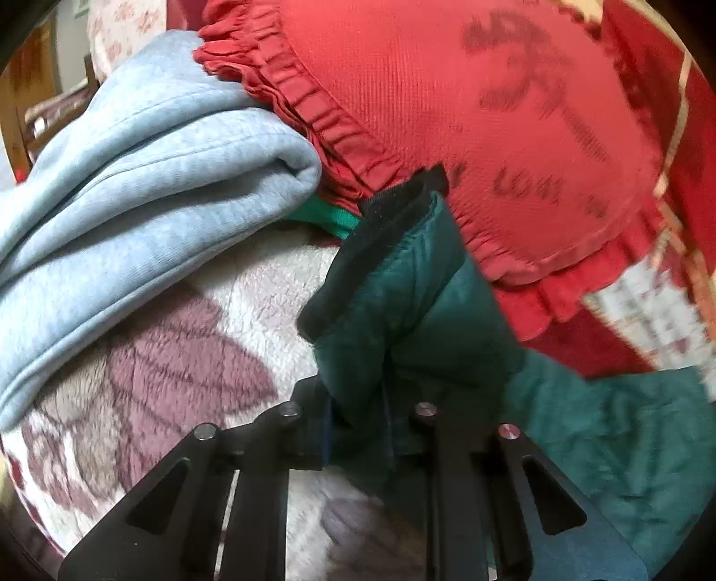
**Of the surface at (576, 266) and the surface at (199, 434), which is a longer way from the camera?**
the surface at (576, 266)

**Of the surface at (587, 344) and the surface at (502, 170), which is a longer way from the camera?**
the surface at (587, 344)

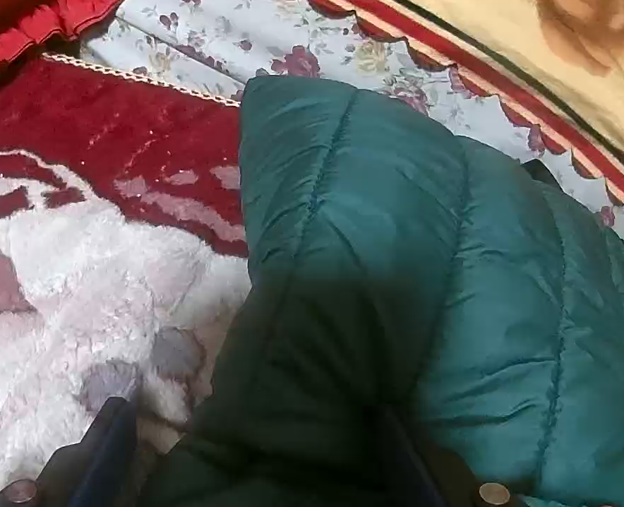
**Of the surface at (268, 312) and the surface at (390, 80), which is a longer way from the camera?**
the surface at (390, 80)

**Of the surface at (81, 418) and the surface at (576, 157), which is a longer way from the camera?**
the surface at (576, 157)

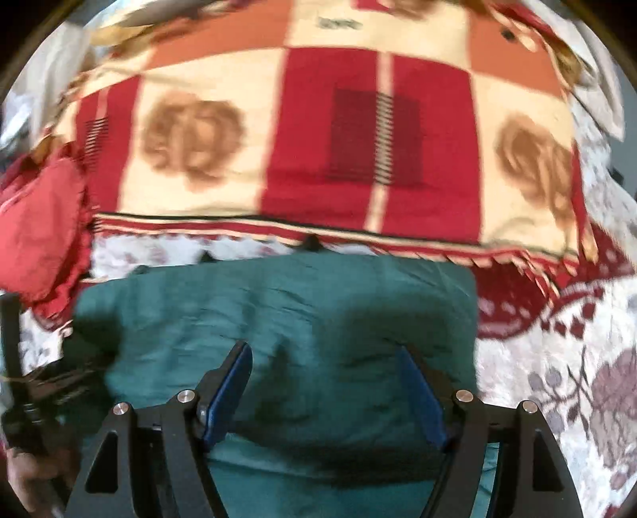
**Of the surface at (137, 329) and the surface at (298, 424), which is a longer way from the camera?**
the surface at (137, 329)

**Of the surface at (306, 240) and the surface at (256, 450), which is a longer way from the camera?**
the surface at (306, 240)

